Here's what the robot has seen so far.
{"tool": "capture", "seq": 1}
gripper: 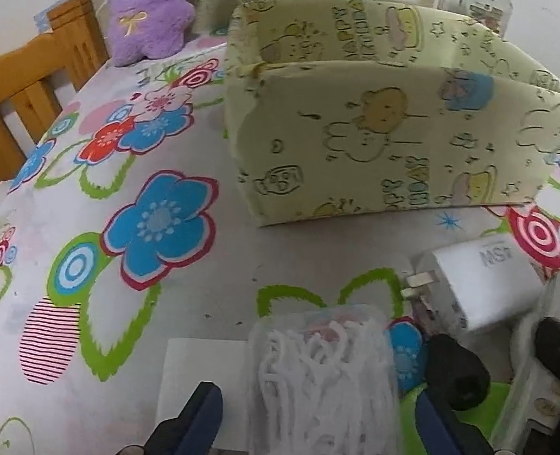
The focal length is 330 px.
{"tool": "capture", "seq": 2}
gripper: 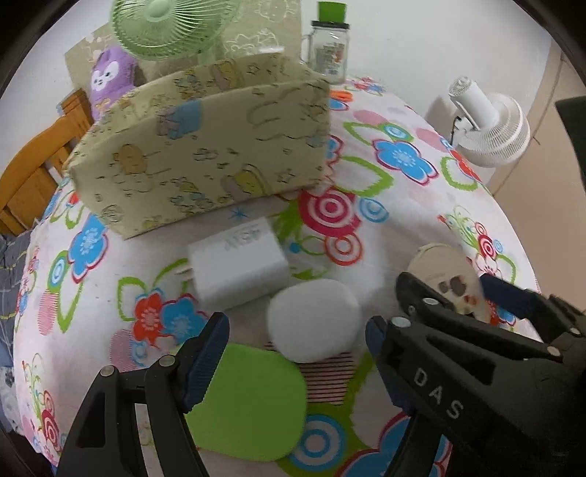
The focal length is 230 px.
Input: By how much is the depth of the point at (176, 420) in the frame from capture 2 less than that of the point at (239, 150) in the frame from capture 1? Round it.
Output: 10 cm
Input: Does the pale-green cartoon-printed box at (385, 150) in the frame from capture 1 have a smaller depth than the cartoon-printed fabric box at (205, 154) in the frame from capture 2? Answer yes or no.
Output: no
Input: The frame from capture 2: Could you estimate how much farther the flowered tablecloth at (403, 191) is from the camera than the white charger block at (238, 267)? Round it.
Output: 7 cm
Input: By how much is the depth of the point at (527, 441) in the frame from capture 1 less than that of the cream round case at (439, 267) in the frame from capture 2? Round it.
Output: 5 cm
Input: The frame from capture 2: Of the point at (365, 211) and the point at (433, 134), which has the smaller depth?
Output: the point at (365, 211)
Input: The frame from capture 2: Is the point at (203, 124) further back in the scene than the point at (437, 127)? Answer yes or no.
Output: no
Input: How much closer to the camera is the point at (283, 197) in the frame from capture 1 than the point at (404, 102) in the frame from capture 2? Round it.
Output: 15 cm
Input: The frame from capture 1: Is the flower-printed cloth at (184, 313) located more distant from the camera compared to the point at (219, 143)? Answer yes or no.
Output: no
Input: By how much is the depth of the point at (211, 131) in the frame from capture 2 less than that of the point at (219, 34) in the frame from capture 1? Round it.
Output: 34 cm
